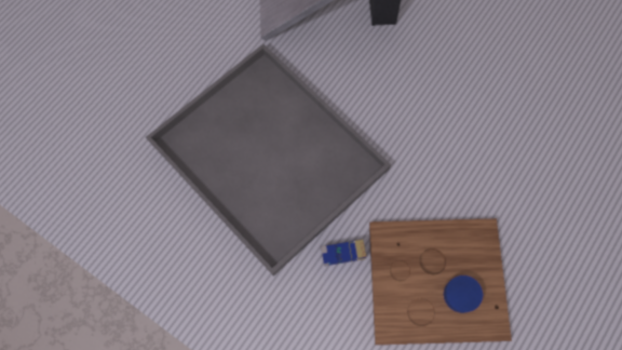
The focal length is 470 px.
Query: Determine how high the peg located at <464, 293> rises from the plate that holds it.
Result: 1.6 cm
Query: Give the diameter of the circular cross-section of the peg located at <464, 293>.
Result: 4.6 cm
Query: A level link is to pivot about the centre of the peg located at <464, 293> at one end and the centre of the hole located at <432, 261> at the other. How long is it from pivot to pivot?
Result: 5.6 cm
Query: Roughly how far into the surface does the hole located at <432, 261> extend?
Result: 0.9 cm
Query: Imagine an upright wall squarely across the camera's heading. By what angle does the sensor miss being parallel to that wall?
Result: 69 degrees
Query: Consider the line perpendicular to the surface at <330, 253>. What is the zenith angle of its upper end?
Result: 0 degrees
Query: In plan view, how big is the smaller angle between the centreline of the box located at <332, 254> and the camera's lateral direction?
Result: 9 degrees
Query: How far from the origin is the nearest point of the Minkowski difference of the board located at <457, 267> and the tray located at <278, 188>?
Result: 3.7 cm
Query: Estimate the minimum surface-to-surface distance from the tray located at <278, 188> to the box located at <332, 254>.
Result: 1.7 cm
